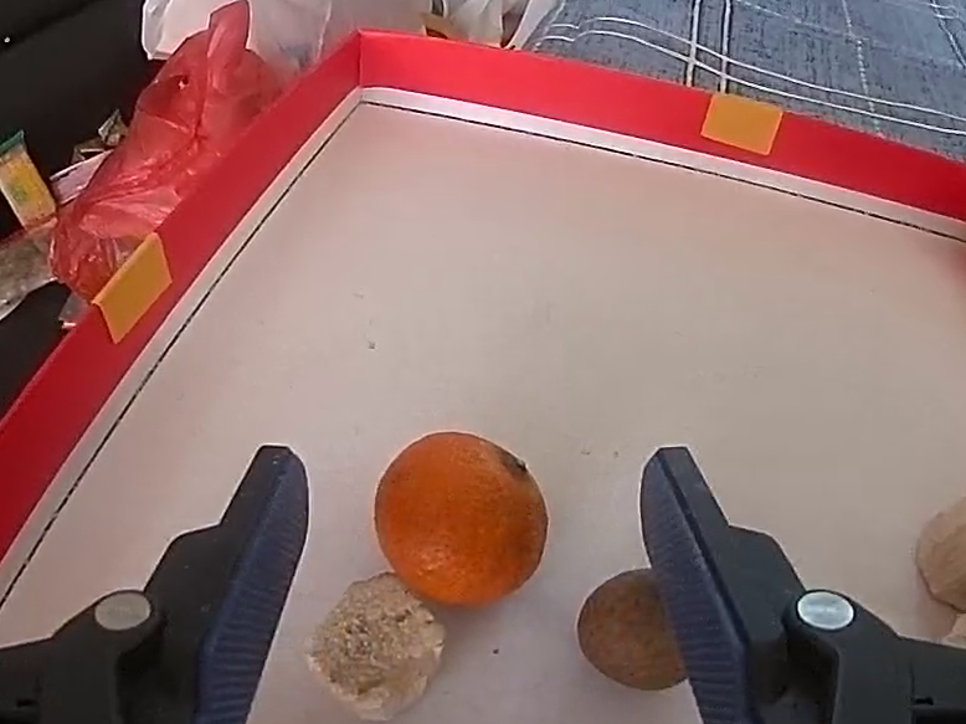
Tell me how wide the orange at (461, 533) is. Tell me briefly.

Approximately 28mm.

Can you tell me whether the red tray at (545, 71) or the orange at (461, 533) is closer to the camera? Tell me briefly.

Looks like the orange.

Give the 3D distance separating the red tray at (545, 71) and the orange at (461, 533). Tell me briefly.

Roughly 172mm in a straight line.

